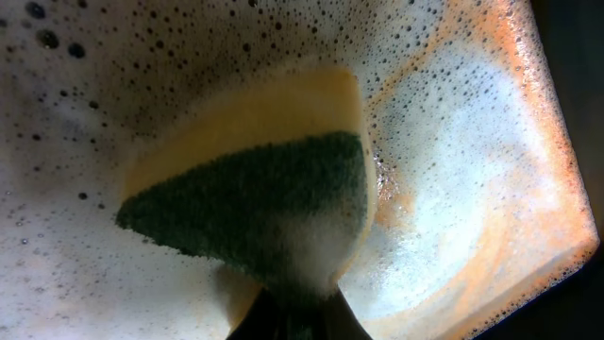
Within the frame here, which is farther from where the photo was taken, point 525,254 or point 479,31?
point 525,254

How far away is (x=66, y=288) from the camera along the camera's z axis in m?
0.09

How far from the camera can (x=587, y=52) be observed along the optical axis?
0.256 feet

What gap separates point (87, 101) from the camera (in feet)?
0.21

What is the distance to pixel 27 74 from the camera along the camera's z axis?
5.9 cm

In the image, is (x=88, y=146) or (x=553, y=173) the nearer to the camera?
(x=88, y=146)

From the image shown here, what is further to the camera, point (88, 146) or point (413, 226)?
point (413, 226)

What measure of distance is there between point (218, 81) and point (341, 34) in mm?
30

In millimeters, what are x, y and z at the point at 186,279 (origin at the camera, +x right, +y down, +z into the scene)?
(-35, 34, 95)

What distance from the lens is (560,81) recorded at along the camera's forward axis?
0.287 ft

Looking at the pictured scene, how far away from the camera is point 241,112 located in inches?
2.81

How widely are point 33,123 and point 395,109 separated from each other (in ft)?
0.28

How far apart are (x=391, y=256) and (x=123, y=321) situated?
0.09m

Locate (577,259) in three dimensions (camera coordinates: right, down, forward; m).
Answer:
(0.136, 0.044, 0.149)

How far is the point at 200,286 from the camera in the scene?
9.8 centimetres

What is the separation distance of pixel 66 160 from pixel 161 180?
2.1 centimetres

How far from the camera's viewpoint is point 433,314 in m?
0.15

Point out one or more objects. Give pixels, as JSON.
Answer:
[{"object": "green-and-yellow sponge", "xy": [264, 189]}]
